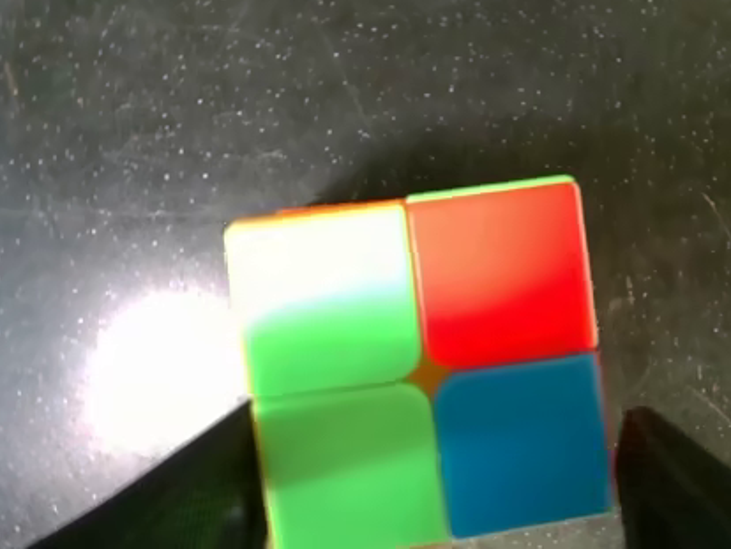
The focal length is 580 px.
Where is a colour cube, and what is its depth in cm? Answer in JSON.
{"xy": [414, 299], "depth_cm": 7.9}
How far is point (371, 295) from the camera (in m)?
0.079
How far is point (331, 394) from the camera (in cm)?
7.9
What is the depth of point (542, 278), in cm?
8.0
